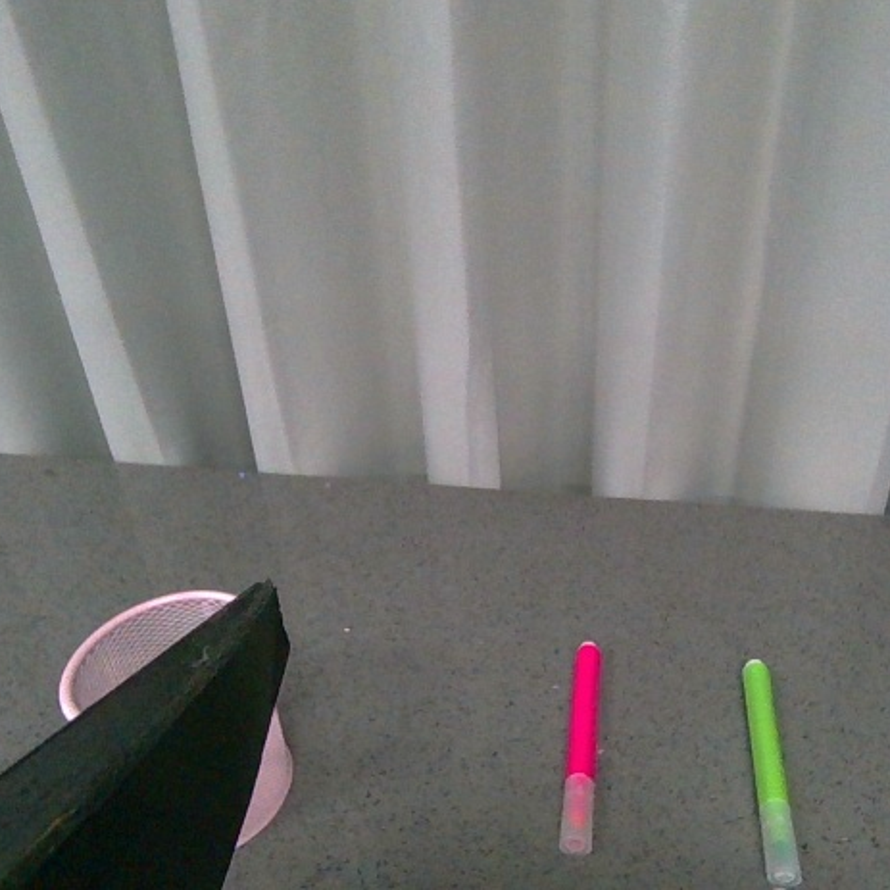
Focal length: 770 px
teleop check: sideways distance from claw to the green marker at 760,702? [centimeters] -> Compared with the fingertips, the green marker at 760,702 sits off to the side by 12.6 centimeters right.
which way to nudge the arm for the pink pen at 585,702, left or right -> To reach the pink pen at 585,702, the hand has to go right.
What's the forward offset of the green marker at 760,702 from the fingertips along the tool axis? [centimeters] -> The green marker at 760,702 lies ahead of the gripper tips, along the gripper axis, by 22.4 centimeters.
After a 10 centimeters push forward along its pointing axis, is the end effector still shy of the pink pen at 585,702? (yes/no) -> yes
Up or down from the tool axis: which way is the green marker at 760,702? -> To aim directly at the green marker at 760,702, the end effector must shift, in its own frame, down.
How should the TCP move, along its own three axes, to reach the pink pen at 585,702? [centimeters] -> Using the gripper's own axes, the move from the fingertips to the pink pen at 585,702 is 2.6 centimeters right, 27.8 centimeters down and 22.6 centimeters forward.
